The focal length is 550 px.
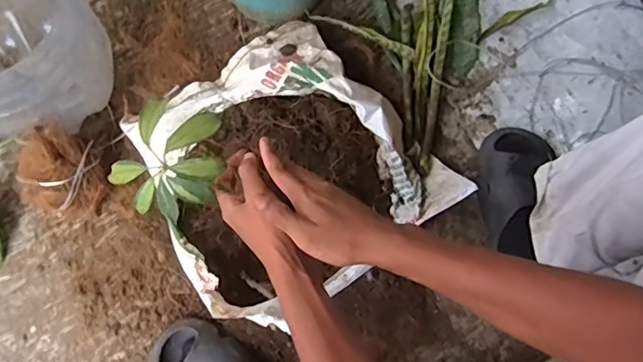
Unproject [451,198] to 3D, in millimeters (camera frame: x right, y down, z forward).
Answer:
(187, 25, 789)

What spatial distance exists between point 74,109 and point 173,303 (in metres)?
0.314

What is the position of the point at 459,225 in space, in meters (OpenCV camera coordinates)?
(0.209, 0.067, 0.829)

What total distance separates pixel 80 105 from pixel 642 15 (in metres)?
0.918

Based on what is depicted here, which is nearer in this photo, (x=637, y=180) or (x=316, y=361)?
(x=316, y=361)

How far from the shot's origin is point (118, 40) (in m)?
0.886

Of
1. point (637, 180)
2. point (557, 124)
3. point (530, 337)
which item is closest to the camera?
point (530, 337)

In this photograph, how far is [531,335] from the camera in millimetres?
462

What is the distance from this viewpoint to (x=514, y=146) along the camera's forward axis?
82.0 cm

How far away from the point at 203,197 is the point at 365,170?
0.322m

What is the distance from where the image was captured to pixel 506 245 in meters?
0.773

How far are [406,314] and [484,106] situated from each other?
1.181 feet

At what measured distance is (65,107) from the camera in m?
0.783

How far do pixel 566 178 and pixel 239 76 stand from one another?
48.0 centimetres

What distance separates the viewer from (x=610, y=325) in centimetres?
42.4

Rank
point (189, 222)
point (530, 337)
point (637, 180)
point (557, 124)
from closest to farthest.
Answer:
1. point (530, 337)
2. point (637, 180)
3. point (189, 222)
4. point (557, 124)

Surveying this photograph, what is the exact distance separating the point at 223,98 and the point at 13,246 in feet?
1.238

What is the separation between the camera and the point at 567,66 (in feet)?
2.972

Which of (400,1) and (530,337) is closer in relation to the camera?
(530,337)

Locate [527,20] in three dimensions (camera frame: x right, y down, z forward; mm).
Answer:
(348, -272, 928)

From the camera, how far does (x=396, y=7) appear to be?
928 millimetres

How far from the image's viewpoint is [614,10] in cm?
92.9

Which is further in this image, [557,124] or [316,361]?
[557,124]
